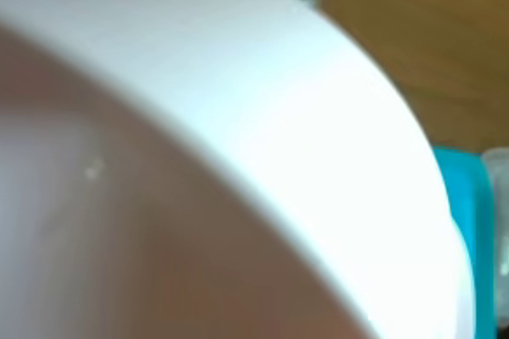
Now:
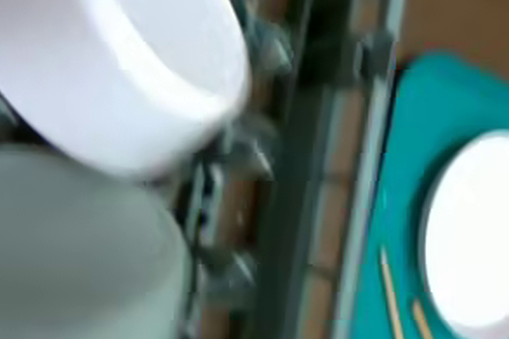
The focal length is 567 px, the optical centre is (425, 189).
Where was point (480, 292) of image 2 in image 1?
out of view
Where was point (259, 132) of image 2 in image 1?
hidden
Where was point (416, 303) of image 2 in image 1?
out of view
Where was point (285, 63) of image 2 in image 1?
hidden
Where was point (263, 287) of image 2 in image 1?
out of view
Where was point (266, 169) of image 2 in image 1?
out of view
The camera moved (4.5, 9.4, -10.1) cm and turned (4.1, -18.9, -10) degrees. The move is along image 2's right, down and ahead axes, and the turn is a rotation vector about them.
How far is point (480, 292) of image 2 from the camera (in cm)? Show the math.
In image 1: out of view, so can't triangulate
Depth ≈ 50.0 cm
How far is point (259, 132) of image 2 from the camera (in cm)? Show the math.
In image 1: hidden, so can't triangulate
Depth ≈ 34.8 cm
